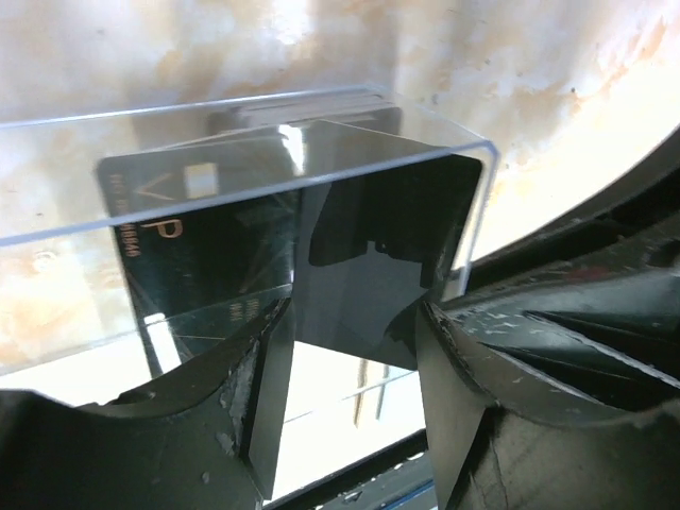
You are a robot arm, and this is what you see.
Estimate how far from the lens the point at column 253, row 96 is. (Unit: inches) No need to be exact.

Approximately 6 in.

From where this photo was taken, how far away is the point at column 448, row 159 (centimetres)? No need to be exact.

Approximately 14 cm.

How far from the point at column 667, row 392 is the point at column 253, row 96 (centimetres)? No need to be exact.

Approximately 16 cm.

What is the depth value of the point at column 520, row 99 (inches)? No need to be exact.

Approximately 8 in.

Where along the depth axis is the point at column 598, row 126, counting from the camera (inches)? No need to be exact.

Approximately 10 in.

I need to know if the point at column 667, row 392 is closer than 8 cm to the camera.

No.

